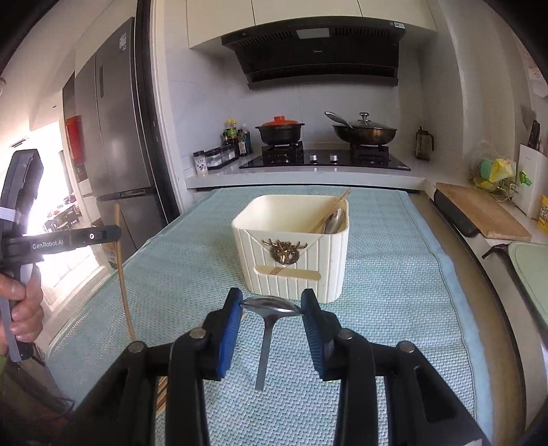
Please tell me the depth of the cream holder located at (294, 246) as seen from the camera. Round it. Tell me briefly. The cream holder located at (294, 246) sits about 26 centimetres away.
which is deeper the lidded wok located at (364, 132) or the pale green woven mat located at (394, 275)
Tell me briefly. Probably the lidded wok.
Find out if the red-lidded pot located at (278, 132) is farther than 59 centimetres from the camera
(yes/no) Yes
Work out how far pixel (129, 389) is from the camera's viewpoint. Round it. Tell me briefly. About 4 centimetres.
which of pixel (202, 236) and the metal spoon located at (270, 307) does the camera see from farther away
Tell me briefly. The more distant is pixel (202, 236).
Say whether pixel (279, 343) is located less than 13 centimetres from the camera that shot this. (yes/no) No
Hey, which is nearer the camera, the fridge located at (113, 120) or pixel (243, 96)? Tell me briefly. The fridge located at (113, 120) is closest.
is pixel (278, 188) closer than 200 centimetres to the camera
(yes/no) Yes
